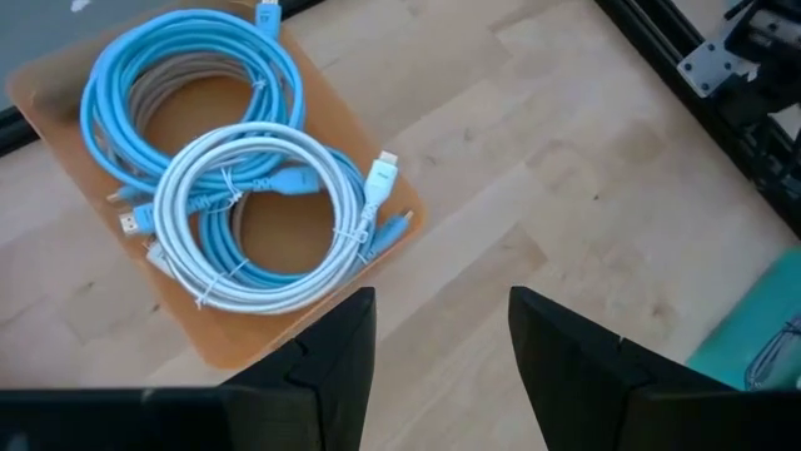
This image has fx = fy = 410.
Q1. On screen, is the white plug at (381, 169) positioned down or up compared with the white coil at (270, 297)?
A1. Up

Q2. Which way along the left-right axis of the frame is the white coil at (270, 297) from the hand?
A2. Left

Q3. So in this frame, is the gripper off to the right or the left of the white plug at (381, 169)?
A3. Right

